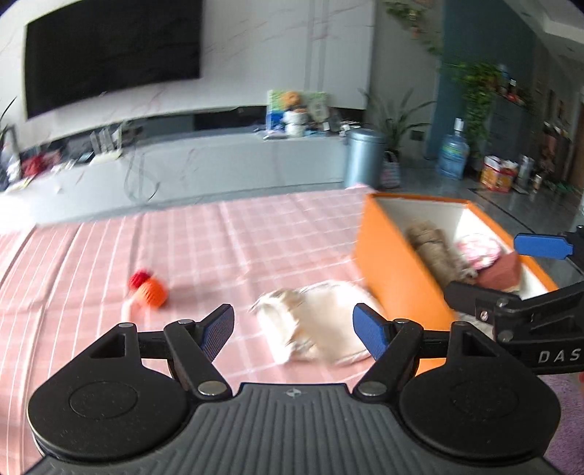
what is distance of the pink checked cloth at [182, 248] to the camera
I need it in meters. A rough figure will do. 0.44 m from the camera.
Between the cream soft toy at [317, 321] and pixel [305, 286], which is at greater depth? Pixel [305, 286] is the more distant one.
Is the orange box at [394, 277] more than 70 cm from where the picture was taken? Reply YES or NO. NO.
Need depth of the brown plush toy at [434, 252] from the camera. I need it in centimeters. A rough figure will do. The brown plush toy at [434, 252] sits about 28 cm away.
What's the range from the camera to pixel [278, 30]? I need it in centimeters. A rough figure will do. I'd estimate 132 cm.
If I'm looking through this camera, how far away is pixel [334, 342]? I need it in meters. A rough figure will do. 0.29 m, roughly.
